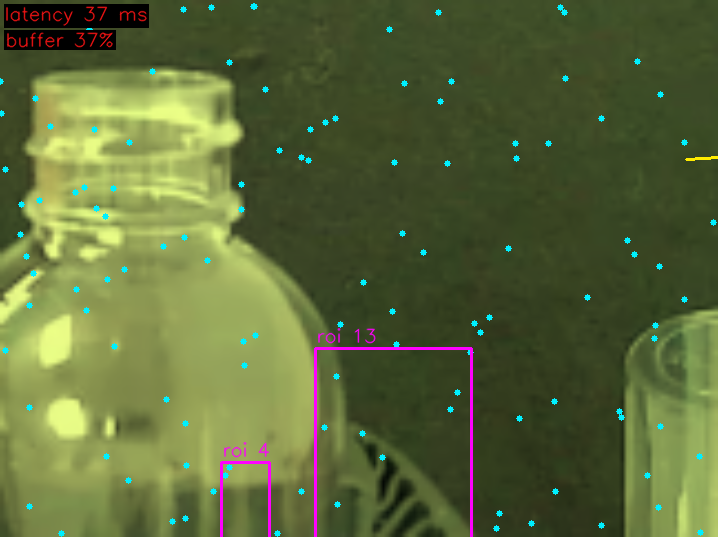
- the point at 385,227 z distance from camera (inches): 11.0
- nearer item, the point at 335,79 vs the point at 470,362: point at 470,362
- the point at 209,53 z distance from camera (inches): 12.1
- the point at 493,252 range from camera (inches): 11.0
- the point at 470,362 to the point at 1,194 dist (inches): 4.8
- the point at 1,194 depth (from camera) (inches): 10.8
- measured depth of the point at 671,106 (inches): 12.2
